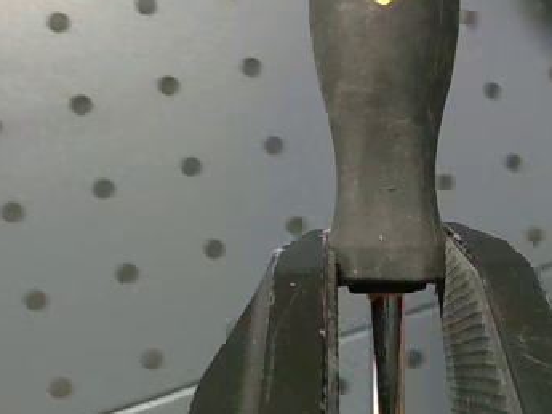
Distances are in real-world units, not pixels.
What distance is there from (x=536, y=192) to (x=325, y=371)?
0.532ft

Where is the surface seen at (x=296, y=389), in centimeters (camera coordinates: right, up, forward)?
(0.2, -1.9, 6.6)

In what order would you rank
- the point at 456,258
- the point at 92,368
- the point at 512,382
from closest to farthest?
the point at 512,382 < the point at 456,258 < the point at 92,368

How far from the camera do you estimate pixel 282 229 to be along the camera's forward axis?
194mm

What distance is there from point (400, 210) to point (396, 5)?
0.030m

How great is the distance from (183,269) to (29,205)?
4.7 cm

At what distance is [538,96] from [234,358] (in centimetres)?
17.3

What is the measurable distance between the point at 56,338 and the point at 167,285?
34 mm

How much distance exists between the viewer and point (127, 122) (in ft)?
0.623

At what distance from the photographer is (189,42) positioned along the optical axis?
7.63 inches

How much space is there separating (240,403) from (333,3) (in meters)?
0.059

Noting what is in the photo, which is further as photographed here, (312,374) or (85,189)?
(85,189)

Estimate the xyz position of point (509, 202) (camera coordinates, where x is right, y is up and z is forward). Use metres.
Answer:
(0.077, 0.002, 0.204)

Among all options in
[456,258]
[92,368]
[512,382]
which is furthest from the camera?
[92,368]

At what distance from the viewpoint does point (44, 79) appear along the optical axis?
18.8cm

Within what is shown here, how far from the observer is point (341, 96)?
0.096 meters

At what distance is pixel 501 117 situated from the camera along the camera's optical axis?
0.205 meters

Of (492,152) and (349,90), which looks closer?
(349,90)

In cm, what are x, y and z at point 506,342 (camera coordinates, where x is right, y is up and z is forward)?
(2.6, -1.5, 6.9)

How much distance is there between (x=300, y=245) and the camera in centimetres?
9.4

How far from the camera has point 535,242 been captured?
0.204m

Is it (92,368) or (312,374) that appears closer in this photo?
(312,374)

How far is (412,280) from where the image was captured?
0.094 metres
